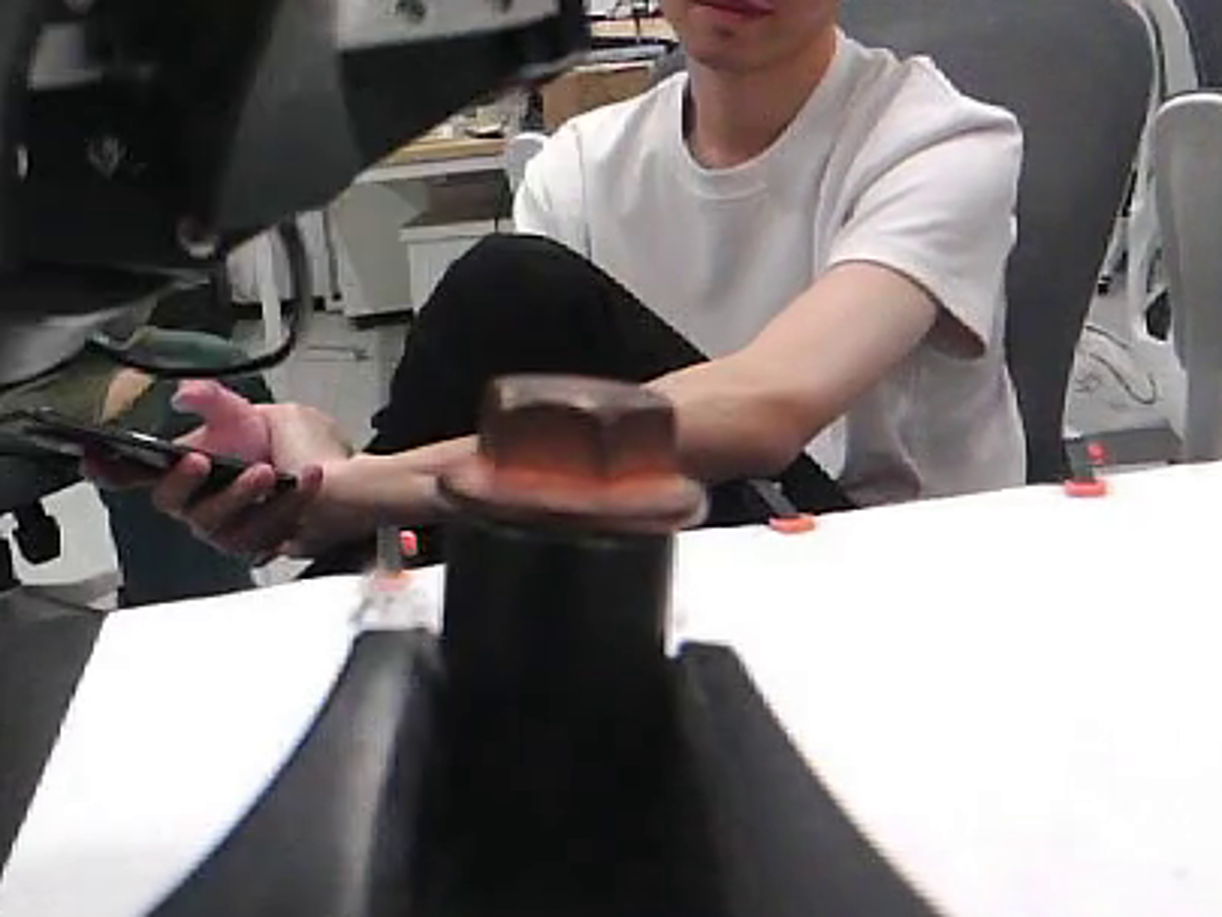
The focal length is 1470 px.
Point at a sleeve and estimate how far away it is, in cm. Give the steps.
Location: (930, 203)
Opposite edges: (855, 178), (1012, 238)
Size in the image = √((1012 − 855)² + (238 − 178)²) = 168 px
True size ≈ 10.2 cm
Distance = focal length × true size / size in the image = 1470 × 10.2 / 168 = 89.2 cm
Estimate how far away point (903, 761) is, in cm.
49.7
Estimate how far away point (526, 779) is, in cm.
10.4
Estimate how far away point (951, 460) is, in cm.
93.9
